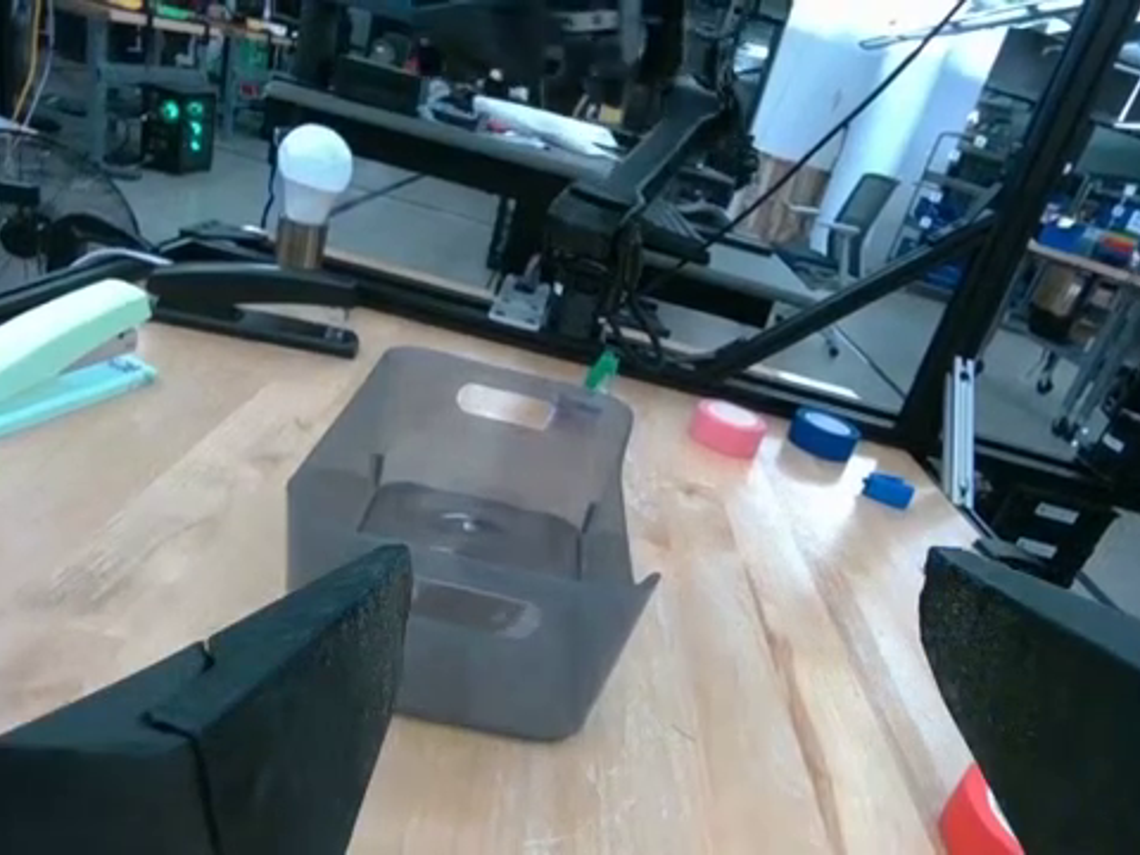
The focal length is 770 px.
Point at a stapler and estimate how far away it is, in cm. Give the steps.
Pixel: (51, 364)
Edge pixels: (24, 314), (60, 415)
Apparent span = √((60 - 24)² + (415 - 314)²) = 107 px
Actual span ≈ 5.5 cm
Distance from the camera = focal length · actual span / apparent span = 770 · 5.5 / 107 = 39.6 cm
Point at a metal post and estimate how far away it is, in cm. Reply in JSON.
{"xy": [1081, 58], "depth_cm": 63.7}
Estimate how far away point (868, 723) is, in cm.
37.1
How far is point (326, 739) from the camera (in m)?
0.08
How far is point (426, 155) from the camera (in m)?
1.03
